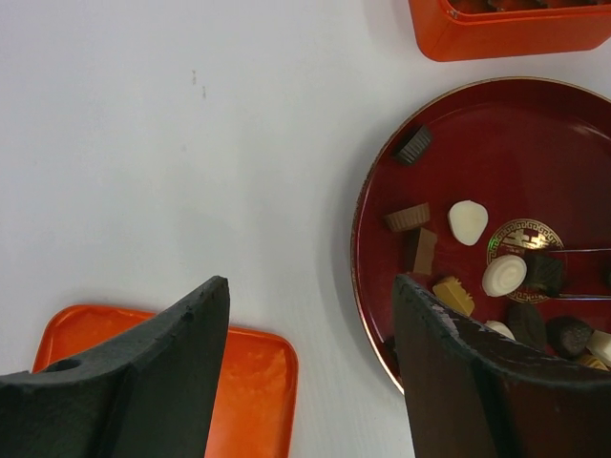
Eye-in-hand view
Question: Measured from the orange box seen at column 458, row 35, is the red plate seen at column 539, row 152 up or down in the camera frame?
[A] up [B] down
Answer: B

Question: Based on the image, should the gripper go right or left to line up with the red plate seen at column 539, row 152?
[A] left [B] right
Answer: B

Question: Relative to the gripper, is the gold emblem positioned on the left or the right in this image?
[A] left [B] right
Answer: B

